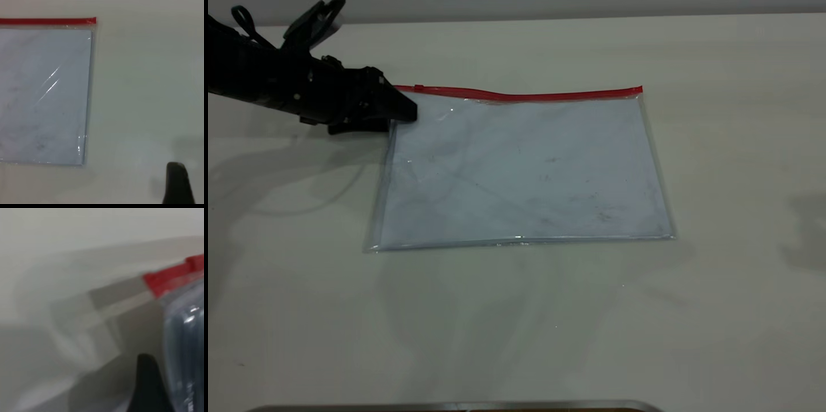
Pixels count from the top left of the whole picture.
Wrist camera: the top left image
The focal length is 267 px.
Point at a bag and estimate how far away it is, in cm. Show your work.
Position in the image: (39, 88)
Edge pixels: (43, 19), (43, 163)
Apparent span = 163 - 19 = 144 px
Actual span ≈ 23.3 cm
Depth = focal length × actual span / apparent span = 267 × 23.3 / 144 = 43.2 cm
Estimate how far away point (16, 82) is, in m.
0.43
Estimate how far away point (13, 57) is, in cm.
43.8
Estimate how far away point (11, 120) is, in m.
0.42
